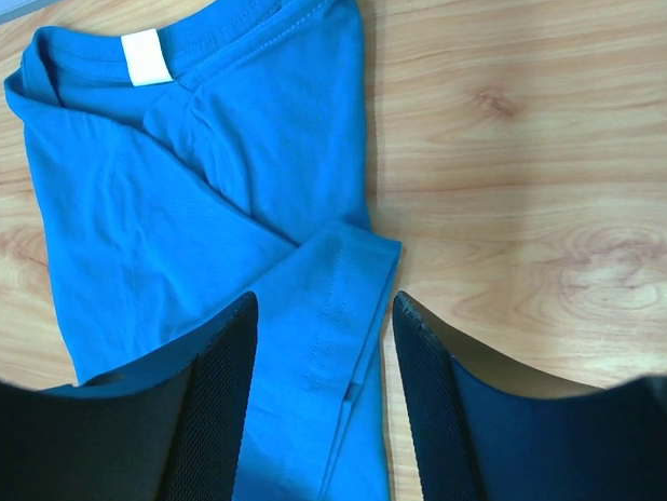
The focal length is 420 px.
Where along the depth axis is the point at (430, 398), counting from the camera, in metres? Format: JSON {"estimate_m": 0.10}
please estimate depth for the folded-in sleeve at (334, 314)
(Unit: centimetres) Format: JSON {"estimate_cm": 19}
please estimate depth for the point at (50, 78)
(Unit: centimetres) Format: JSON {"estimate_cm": 23}
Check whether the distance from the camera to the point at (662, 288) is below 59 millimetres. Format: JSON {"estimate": false}
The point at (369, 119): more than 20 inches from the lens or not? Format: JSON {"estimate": false}
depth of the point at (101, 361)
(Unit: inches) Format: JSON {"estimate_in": 10}
